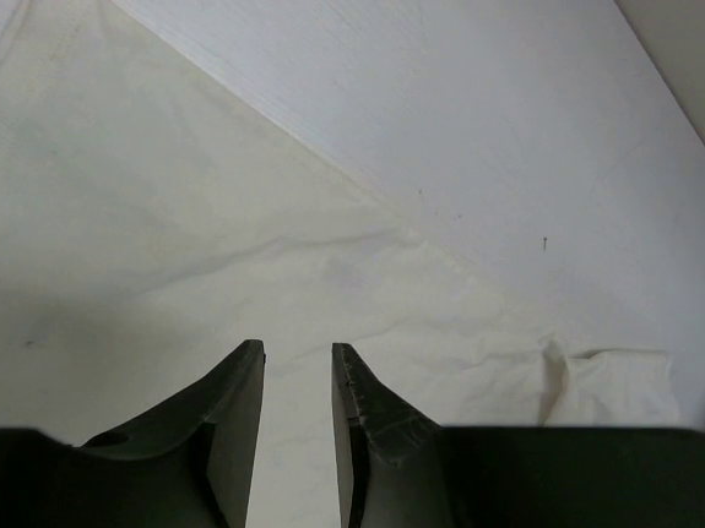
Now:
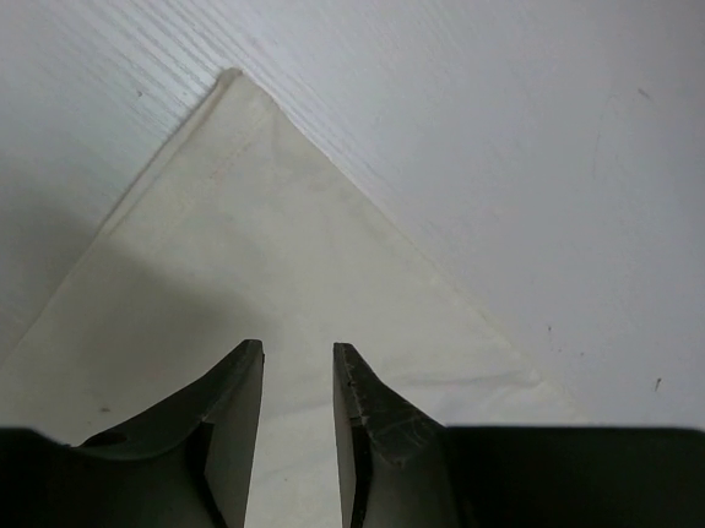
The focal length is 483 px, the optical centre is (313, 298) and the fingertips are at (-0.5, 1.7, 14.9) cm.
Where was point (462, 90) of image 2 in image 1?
out of view
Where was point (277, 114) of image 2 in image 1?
out of view
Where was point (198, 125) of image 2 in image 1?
[27, 10]
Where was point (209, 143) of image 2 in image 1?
[41, 27]
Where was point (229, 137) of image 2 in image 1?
[57, 18]
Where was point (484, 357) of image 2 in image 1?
[358, 218]
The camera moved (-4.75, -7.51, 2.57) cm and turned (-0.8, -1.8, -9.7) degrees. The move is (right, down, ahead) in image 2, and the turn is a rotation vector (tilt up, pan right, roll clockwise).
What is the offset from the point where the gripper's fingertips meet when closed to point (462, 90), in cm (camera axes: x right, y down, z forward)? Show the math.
Match in image 1: out of view, so can't triangulate
Depth ≈ 20.3 cm
Right of the camera ≈ 6.4 cm
Down from the camera ≈ -8.9 cm
From the fingertips = (right, down, depth) - fingertips = (6.4, -8.9, 20.3) - (-0.5, 1.7, 14.9) = (6.9, -10.6, 5.4) cm
Between the fingers? no
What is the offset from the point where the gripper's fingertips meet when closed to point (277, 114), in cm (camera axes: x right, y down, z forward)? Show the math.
Match in image 1: out of view, so can't triangulate
Depth ≈ 17.7 cm
Right of the camera = (x - centre x) * depth / focal length = (277 - 313) * 17.7 / 483 = -1.3 cm
Down from the camera = (y - centre y) * depth / focal length = (114 - 298) * 17.7 / 483 = -6.7 cm
From the fingertips = (right, down, depth) - fingertips = (-1.3, -6.7, 17.7) - (-0.5, 1.7, 14.9) = (-0.8, -8.4, 2.8) cm
Between the fingers? no
